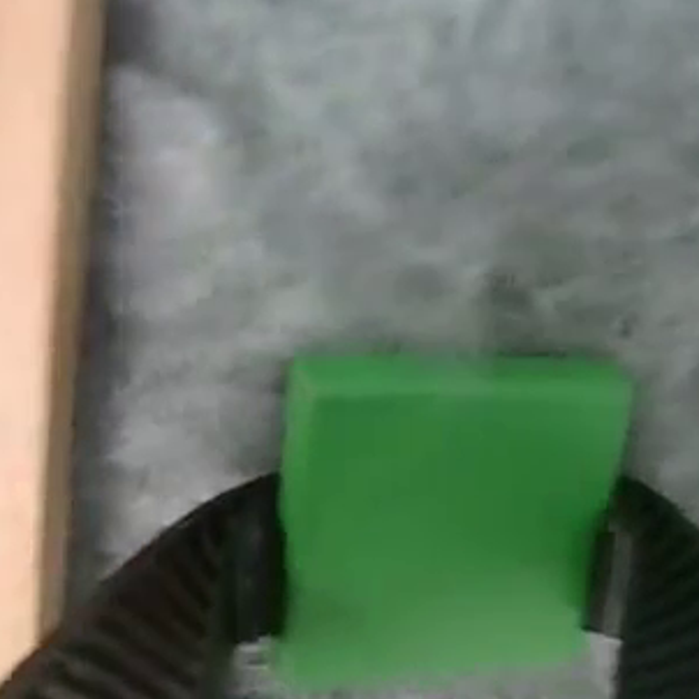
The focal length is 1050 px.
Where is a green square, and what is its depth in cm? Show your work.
Pixel: (447, 487)
Edge pixels: (283, 520), (597, 525)
Size in pixels = sqrt((597 - 283)**2 + (525 - 520)**2) = 314 px
Physical size ~ 3.3 cm
Distance from the camera = focal length * physical size / size in pixels = 1050 * 3.3 / 314 = 11.0 cm
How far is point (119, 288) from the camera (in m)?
0.110
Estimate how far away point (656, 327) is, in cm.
11.1
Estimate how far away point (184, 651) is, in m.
0.094
